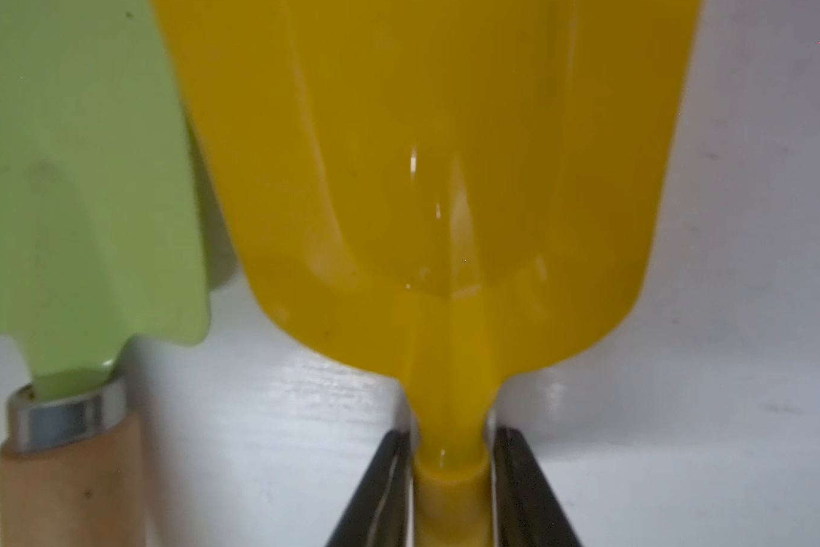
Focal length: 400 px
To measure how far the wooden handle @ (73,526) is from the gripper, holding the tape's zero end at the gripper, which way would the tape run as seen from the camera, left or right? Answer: left
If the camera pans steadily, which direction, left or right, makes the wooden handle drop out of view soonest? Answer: right
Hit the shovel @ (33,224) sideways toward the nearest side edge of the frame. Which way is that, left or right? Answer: left
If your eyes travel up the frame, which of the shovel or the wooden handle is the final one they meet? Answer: the shovel
